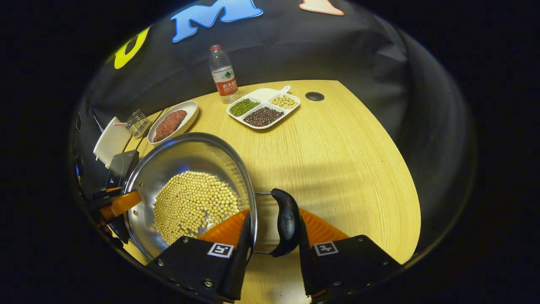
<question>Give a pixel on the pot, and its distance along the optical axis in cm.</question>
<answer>(x=190, y=153), 20.8 cm</answer>
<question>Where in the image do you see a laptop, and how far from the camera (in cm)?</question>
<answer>not in the image</answer>
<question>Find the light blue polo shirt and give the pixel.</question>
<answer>no light blue polo shirt visible</answer>
